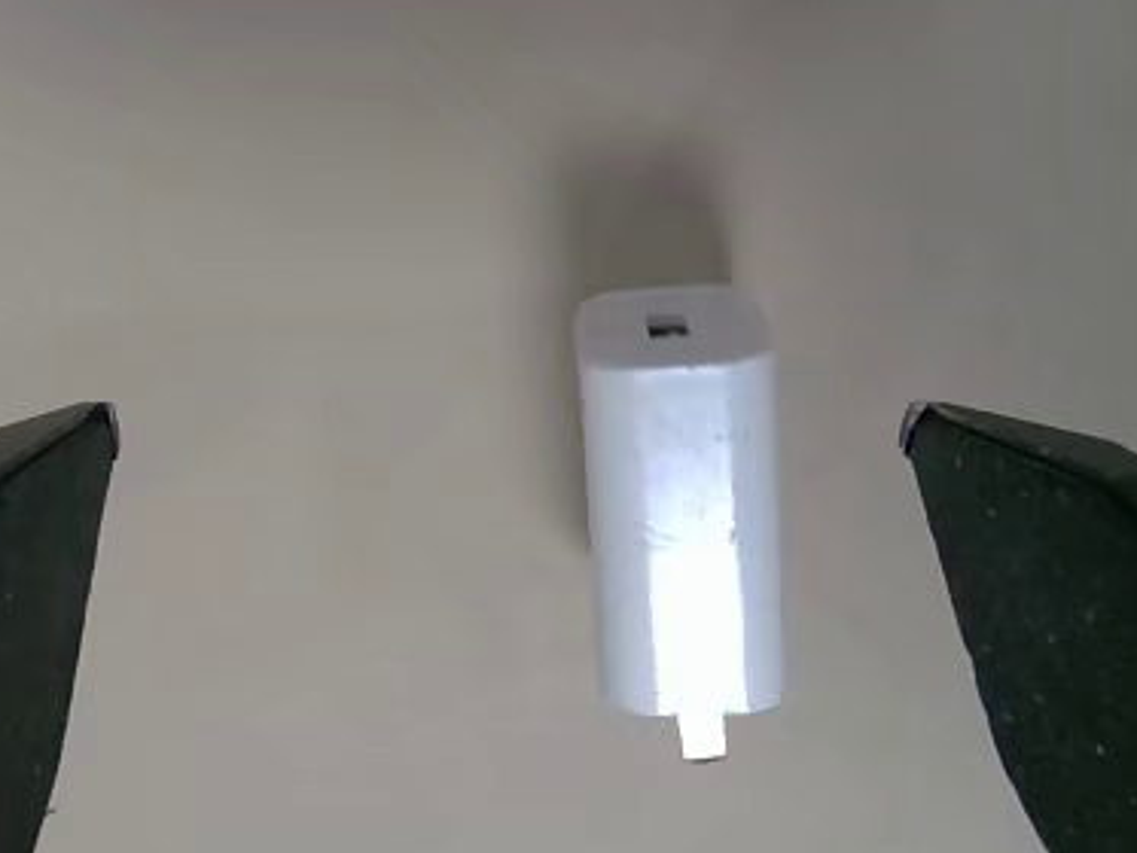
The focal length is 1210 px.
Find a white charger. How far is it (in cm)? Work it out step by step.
Position in the image: (684, 504)
Opposite edges: (589, 531), (778, 516)
Size in pixels = √((778 - 589)² + (531 - 516)²) = 190 px
Actual size ≈ 2.2 cm
Depth = focal length · actual size / size in pixels = 1210 · 2.2 / 190 = 14.0 cm
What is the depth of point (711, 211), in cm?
15.5
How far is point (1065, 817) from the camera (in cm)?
8.0
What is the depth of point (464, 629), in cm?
17.1
